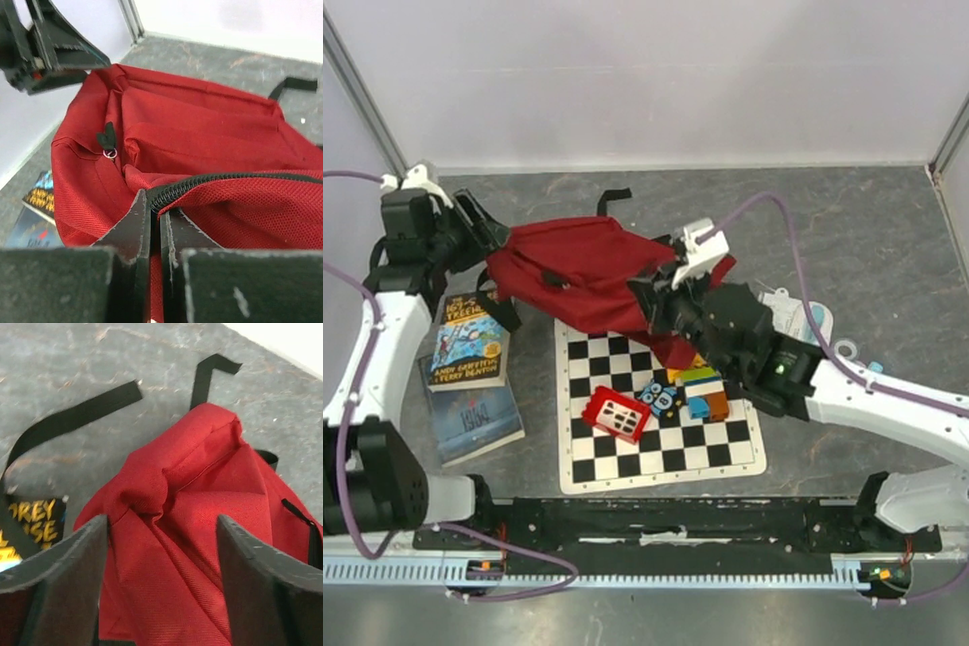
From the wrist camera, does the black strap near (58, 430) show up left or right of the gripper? left
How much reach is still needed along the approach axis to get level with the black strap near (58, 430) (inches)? 6.9
